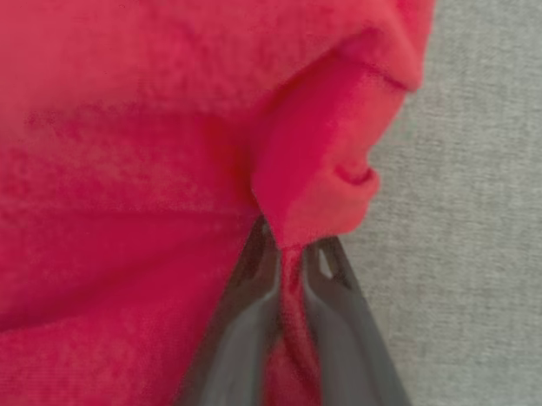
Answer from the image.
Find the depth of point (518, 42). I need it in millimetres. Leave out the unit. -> 110
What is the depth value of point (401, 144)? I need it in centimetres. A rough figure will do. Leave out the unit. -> 11
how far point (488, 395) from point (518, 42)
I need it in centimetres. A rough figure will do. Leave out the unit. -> 10
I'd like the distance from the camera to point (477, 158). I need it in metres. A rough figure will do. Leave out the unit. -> 0.11
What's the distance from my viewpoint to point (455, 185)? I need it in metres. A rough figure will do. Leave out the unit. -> 0.11
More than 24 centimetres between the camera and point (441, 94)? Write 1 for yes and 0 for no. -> 0
